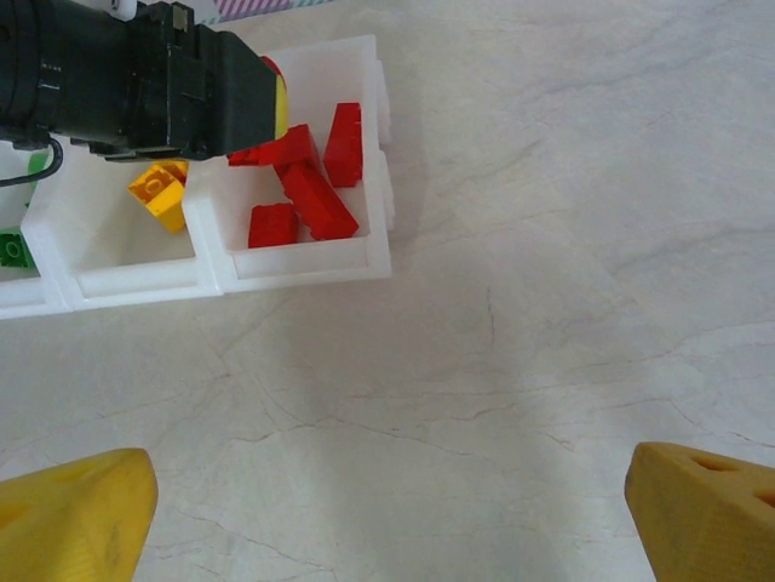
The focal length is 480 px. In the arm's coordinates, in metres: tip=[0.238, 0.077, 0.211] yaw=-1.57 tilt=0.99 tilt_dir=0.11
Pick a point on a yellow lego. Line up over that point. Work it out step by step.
Yellow lego: at (160, 187)
Where the gripper would land: (446, 531)
Gap right in the image ≈ -0.203 m
Gap up in the image ≈ 0.240 m
Image right, in the arm's axes = (cos(yaw), sin(yaw)) = (cos(-1.57), sin(-1.57)) = (0.001, -1.000)
Image up, in the arm's axes = (-sin(yaw), cos(yaw)) = (1.000, 0.001)
Move = gap right × image right + gap up × image up = -0.203 × (0.001, -1.000) + 0.240 × (1.000, 0.001) = (0.240, 0.203) m
New position = tip + move = (0.238, 0.077) + (0.240, 0.203) = (0.478, 0.280) m
Length of the move = √(0.240² + 0.203²) = 0.314 m
Lined up before the move (within 0.02 m)? 0.314 ≥ 0.02, so no
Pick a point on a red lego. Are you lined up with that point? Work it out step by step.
Red lego: at (343, 158)
Where the gripper would land: (446, 531)
Gap right in the image ≈ -0.059 m
Gap up in the image ≈ 0.255 m
Image right, in the arm's axes = (cos(yaw), sin(yaw)) = (cos(-1.57), sin(-1.57)) = (0.001, -1.000)
Image up, in the arm's axes = (-sin(yaw), cos(yaw)) = (1.000, 0.001)
Move = gap right × image right + gap up × image up = -0.059 × (0.001, -1.000) + 0.255 × (1.000, 0.001) = (0.255, 0.059) m
New position = tip + move = (0.238, 0.077) + (0.255, 0.059) = (0.493, 0.136) m
Length of the move = √(0.255² + 0.059²) = 0.262 m
Lined up (within 0.02 m)? 0.262 ≥ 0.02, so no
